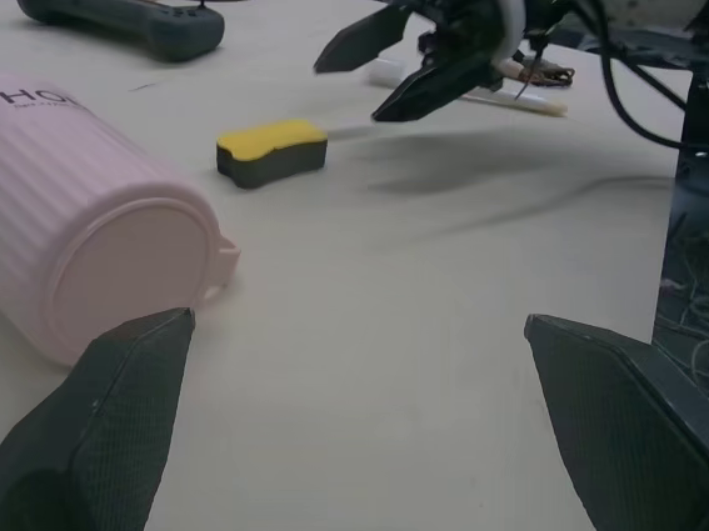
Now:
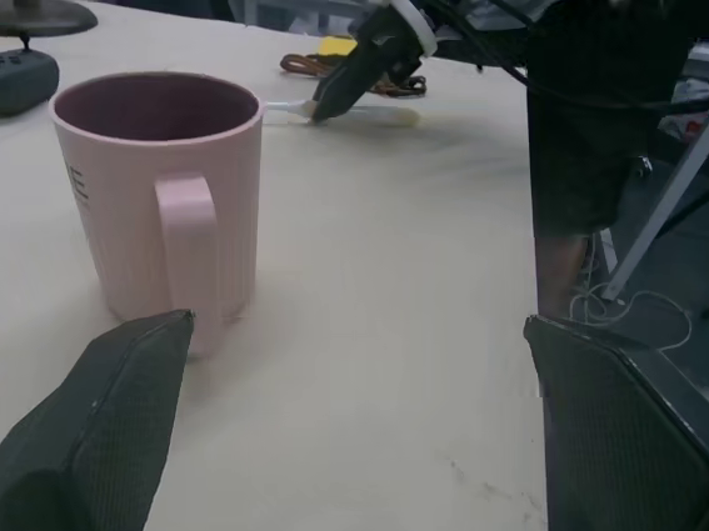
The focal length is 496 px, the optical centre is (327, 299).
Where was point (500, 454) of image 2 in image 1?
hidden
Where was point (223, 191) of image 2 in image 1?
moved
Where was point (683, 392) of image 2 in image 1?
on the gripper
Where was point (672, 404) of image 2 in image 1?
on the gripper
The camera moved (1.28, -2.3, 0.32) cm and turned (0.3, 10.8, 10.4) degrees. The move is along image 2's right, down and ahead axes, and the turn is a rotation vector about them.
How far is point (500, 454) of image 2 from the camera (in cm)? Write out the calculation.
In image 1: hidden, so can't triangulate
Depth by eye ≈ 19.2 cm
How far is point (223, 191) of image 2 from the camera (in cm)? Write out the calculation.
In image 1: it moved, so can't triangulate
Depth by eye ≈ 18.0 cm
